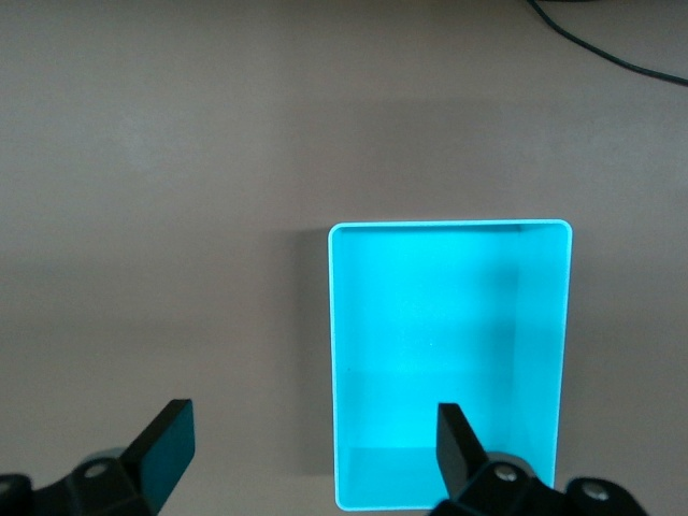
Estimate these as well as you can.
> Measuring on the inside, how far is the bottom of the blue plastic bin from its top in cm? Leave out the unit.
9.6
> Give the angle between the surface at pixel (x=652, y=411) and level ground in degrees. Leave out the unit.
0
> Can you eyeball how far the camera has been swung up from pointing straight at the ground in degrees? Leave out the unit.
8
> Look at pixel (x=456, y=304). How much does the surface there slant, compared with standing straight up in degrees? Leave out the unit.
90
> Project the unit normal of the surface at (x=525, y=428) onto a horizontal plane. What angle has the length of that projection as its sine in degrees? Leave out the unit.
86
